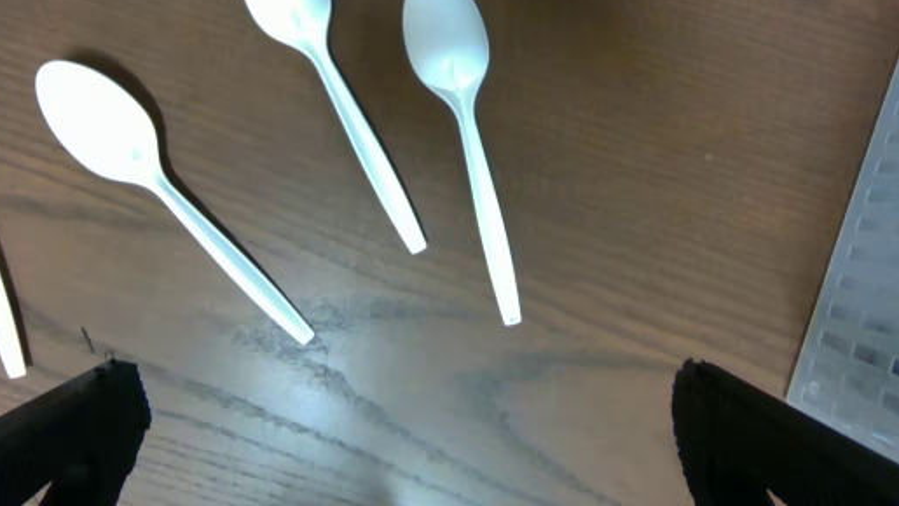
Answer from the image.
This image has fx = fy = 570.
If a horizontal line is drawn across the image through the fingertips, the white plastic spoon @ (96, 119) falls above it.
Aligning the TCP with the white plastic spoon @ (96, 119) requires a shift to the left.
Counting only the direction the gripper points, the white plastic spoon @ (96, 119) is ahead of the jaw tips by 0.17 m.
